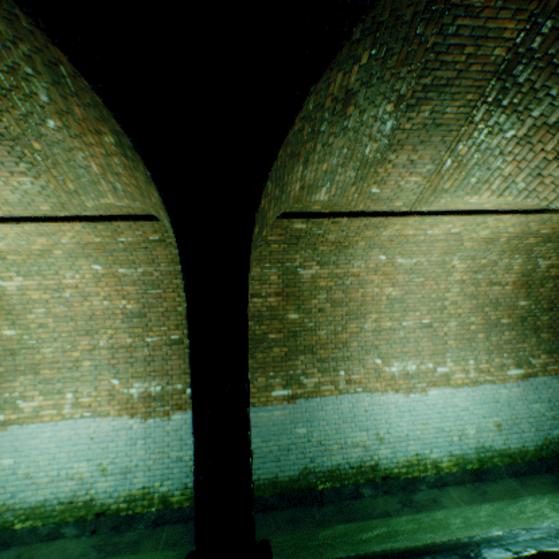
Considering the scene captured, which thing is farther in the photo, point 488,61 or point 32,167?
point 32,167

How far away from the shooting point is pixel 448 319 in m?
8.71

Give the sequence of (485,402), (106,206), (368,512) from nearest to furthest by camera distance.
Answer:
1. (106,206)
2. (368,512)
3. (485,402)

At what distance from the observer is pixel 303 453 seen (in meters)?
7.81

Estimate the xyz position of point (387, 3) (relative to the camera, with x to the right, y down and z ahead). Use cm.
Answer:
(88, -219, 352)

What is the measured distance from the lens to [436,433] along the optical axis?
8054 mm

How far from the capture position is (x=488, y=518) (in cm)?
618

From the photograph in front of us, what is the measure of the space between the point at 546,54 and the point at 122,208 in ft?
17.6

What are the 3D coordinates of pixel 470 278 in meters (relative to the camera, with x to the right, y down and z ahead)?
(3.96, 0.00, 8.51)

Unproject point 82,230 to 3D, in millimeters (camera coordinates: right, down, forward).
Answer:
(-2805, -678, 6618)

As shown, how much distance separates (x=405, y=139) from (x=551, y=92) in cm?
160

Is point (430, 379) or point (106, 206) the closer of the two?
point (106, 206)

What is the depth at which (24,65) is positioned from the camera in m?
3.97

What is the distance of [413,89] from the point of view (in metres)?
4.59

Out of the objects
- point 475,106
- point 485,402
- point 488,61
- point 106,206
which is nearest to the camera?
point 488,61

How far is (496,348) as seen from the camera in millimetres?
8735

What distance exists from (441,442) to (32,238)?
785 centimetres

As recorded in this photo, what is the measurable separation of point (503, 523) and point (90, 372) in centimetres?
743

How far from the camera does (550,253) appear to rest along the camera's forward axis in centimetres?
833

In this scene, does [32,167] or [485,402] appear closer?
[32,167]

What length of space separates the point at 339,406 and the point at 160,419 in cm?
333

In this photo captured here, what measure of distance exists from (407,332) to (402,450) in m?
2.35

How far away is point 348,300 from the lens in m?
8.44
